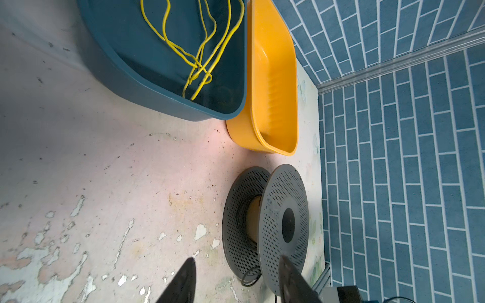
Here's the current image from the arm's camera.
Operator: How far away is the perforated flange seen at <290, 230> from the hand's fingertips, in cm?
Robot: About 24.7 centimeters.
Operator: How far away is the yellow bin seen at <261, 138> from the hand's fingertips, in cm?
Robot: About 17.7 centimeters.
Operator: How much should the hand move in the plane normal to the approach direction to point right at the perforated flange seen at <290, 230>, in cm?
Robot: Right by 10.3 centimeters / down by 15.2 centimeters.
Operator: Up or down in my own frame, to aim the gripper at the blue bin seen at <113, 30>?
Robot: Up.
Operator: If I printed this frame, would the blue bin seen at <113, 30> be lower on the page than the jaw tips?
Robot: No.
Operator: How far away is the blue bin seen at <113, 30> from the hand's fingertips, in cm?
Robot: About 22.1 centimeters.
